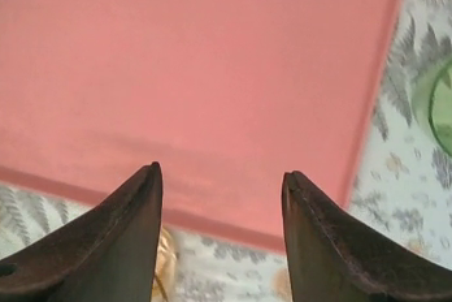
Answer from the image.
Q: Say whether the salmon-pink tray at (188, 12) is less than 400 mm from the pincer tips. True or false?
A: True
